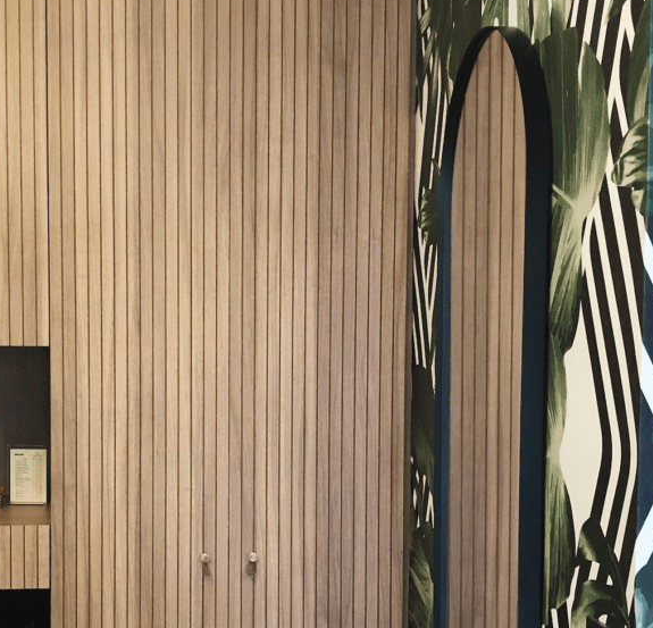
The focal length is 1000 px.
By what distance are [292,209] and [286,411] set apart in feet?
1.65

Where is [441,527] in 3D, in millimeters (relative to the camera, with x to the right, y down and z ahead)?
(251, 469, 2186)

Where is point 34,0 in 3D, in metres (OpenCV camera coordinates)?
(-0.71, -0.76, 2.45)

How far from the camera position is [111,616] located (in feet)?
7.87

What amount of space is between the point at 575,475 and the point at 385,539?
1076 mm

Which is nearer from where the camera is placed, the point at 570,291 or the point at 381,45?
the point at 570,291

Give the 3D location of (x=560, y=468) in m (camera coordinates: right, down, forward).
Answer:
(0.36, 0.24, 1.56)

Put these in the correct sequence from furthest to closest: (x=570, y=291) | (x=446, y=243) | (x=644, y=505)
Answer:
(x=446, y=243), (x=570, y=291), (x=644, y=505)

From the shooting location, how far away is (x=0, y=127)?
7.97ft

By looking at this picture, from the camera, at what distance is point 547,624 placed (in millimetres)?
1577

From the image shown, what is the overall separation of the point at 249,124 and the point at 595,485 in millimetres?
1408

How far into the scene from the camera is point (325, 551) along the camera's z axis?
2476mm

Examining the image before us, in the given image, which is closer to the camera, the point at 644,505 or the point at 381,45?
the point at 644,505

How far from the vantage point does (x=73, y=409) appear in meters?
2.42

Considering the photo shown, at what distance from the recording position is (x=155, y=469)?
7.98ft

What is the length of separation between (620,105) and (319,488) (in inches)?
53.9

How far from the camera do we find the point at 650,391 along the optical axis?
131cm

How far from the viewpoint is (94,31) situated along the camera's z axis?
8.08ft

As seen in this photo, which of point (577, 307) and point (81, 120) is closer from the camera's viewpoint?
point (577, 307)

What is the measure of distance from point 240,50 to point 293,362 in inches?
30.5

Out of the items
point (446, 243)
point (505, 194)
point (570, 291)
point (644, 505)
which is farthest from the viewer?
point (446, 243)

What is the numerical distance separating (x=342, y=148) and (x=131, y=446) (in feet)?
2.97

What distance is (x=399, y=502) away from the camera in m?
2.51
